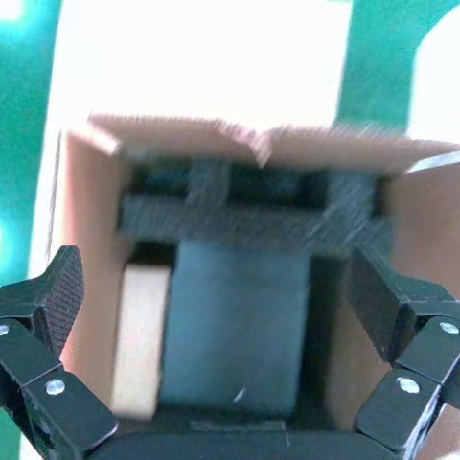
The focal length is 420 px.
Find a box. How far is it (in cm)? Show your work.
Location: (144, 335)
Endpoints: (131, 417), (148, 265)
Size in pixels = sqrt((148 - 131)**2 + (417 - 265)**2) = 153 px
Real size ~ 17.4 cm
Distance = focal length * real size / size in pixels = 420 * 17.4 / 153 = 47.8 cm
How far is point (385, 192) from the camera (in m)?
0.392
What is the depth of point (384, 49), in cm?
44.8
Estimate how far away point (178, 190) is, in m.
0.455
